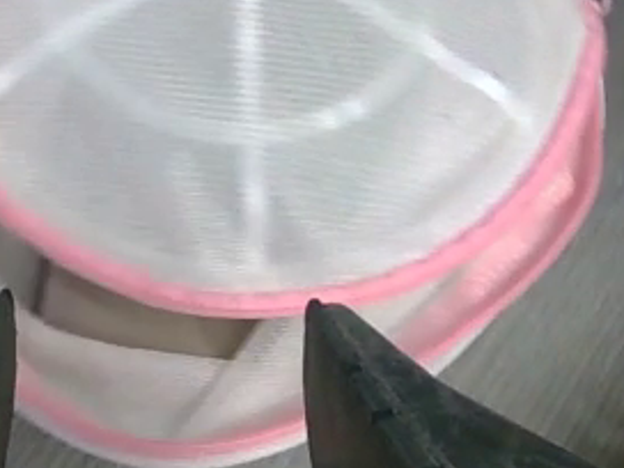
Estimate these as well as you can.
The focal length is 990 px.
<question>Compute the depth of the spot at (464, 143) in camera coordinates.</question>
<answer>roughly 0.211 metres</answer>
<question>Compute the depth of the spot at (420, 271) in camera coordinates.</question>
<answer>roughly 0.203 metres</answer>
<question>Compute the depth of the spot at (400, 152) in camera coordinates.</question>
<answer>roughly 0.207 metres</answer>
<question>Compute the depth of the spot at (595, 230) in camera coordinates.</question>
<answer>roughly 0.329 metres</answer>
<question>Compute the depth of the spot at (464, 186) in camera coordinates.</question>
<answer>roughly 0.208 metres</answer>
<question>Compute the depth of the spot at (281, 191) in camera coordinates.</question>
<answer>roughly 0.199 metres</answer>
